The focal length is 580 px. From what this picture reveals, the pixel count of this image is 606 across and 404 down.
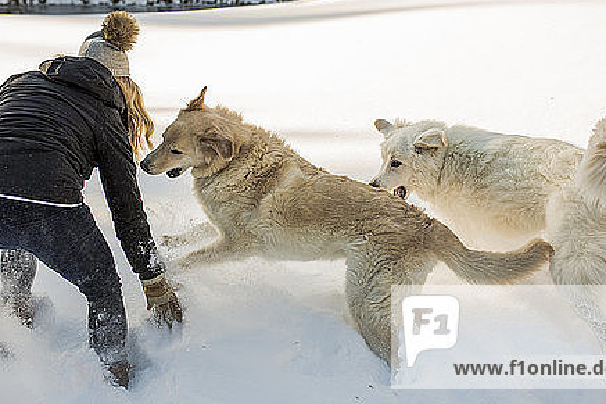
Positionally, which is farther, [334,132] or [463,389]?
[334,132]

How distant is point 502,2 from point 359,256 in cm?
687

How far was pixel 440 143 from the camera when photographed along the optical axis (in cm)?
352

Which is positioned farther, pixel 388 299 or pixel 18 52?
pixel 18 52

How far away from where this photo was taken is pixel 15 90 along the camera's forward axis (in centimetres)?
221

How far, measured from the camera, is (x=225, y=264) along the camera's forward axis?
3.31m

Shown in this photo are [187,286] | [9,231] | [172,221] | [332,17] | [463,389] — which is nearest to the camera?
[9,231]

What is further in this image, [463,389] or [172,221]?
[172,221]

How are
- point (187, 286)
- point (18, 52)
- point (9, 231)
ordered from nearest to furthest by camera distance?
point (9, 231)
point (187, 286)
point (18, 52)

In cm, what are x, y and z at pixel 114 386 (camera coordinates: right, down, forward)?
(-77, 75, 241)

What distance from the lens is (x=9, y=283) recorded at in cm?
266

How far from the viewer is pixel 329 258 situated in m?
2.90

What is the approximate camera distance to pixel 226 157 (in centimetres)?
306

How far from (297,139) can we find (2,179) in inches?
124

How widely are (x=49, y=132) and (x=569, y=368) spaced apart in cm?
240

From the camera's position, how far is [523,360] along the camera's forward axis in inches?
106

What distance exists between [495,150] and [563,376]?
1.33m

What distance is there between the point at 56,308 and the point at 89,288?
0.75 metres

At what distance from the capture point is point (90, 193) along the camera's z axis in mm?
3995

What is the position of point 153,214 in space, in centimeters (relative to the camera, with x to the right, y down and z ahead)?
(-98, 8, 382)

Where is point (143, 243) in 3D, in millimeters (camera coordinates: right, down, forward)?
(-652, 169, 2397)

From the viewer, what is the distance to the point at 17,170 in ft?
6.56

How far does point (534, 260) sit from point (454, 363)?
0.59m
